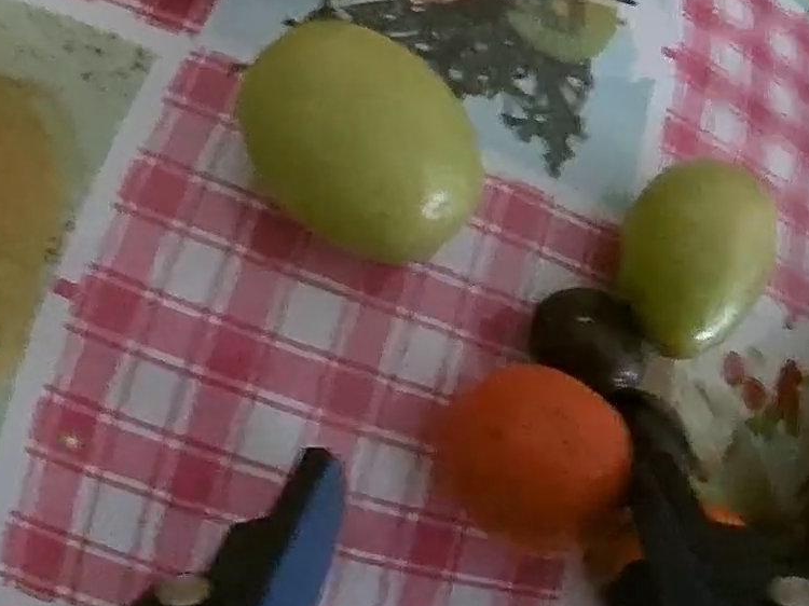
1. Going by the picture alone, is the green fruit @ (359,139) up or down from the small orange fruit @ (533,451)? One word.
up
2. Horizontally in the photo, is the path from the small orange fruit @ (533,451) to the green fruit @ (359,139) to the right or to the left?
left
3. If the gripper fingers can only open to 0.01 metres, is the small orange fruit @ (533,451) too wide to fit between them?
Yes.
